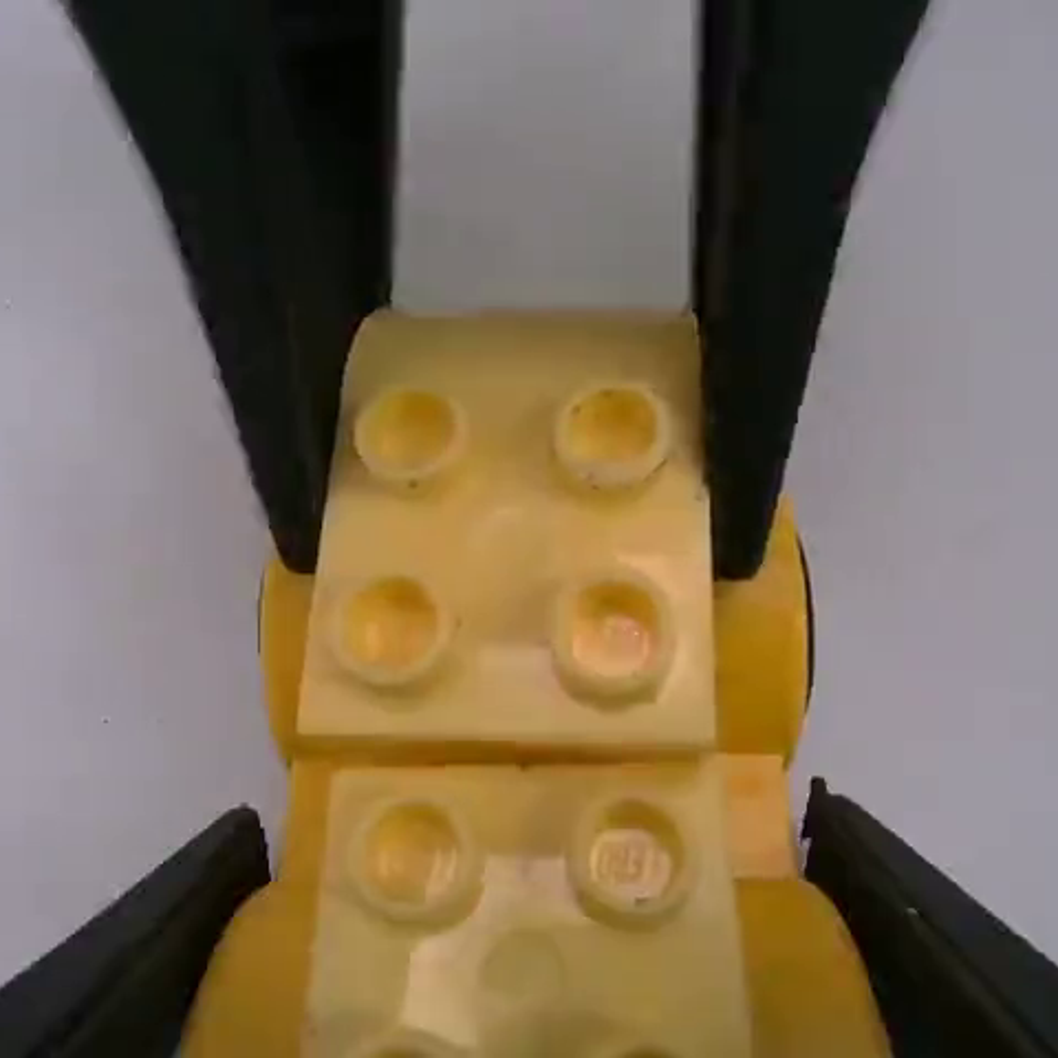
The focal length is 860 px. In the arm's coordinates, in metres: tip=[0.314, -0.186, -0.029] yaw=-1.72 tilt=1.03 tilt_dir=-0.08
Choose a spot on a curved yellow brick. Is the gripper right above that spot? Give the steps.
Curved yellow brick: at (505, 532)
Where the gripper would land: (539, 849)
Error right in the picture ~ 0.002 m
Error up in the picture ~ 0.016 m
Picture right, in the arm's axes = (cos(yaw), sin(yaw)) = (cos(-1.72), sin(-1.72)) = (-0.149, -0.989)
Picture up, in the arm's axes = (-sin(yaw), cos(yaw)) = (0.989, -0.149)
Move = error right * picture right + error up * picture up = 0.002 * (-0.149, -0.989) + 0.016 * (0.989, -0.149) = (0.016, -0.004) m
Target = tip + move = (0.314, -0.186) + (0.016, -0.004) = (0.330, -0.190) m
Distance to move = sqrt(0.016**2 + (-0.004)**2) = 0.016 m
Lined up (within 0.02 m)? 0.016 < 0.02, so yes
